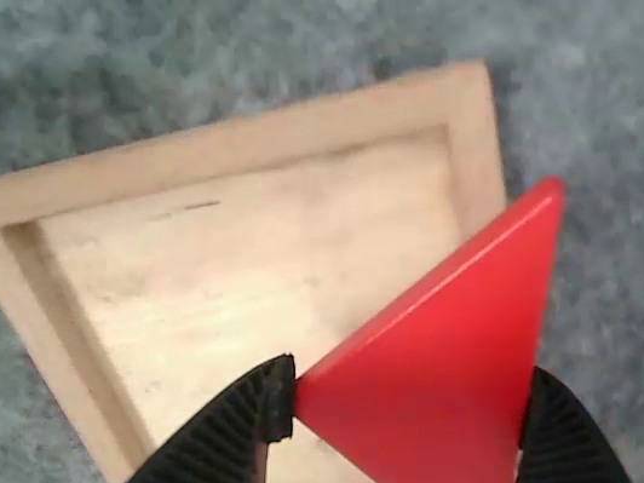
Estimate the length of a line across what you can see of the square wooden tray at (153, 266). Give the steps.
Real span ~ 13.0 cm
Opposite edges: (27, 347), (485, 71)
Apparent span = sqrt((485 - 27)**2 + (347 - 71)**2) = 535 px
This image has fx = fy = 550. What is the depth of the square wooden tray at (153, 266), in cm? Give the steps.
Distance = focal length * real span / apparent span = 550 * 13.0 / 535 = 13.4 cm
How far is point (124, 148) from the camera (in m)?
0.12
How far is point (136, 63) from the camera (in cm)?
12.1
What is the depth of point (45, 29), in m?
0.12
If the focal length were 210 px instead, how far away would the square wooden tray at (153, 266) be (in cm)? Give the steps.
Distance = focal length * real span / apparent span = 210 * 13.0 / 535 = 5.1 cm
